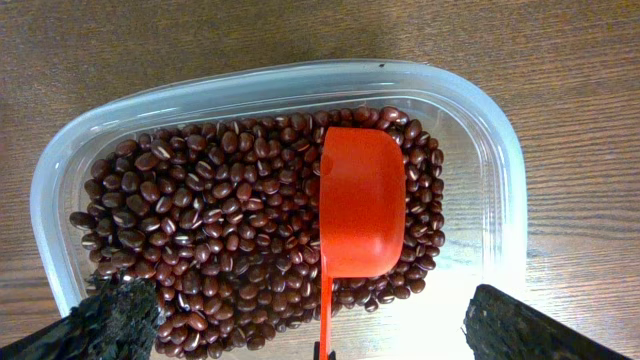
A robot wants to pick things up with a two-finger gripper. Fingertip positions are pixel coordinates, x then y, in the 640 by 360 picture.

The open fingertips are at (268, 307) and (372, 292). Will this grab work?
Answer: Yes

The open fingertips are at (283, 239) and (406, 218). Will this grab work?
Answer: Yes

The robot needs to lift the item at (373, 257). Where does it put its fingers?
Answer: [[279, 237], [407, 230]]

